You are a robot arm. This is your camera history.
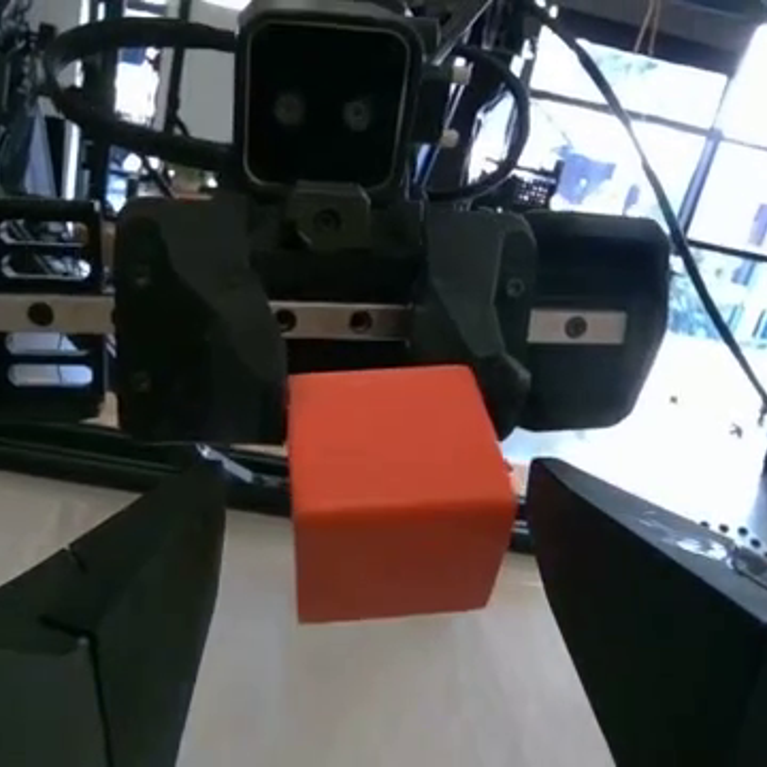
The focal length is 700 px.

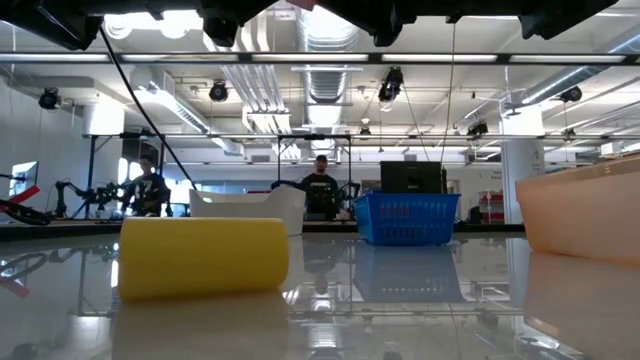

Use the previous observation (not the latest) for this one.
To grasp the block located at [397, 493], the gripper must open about 30 millimeters.
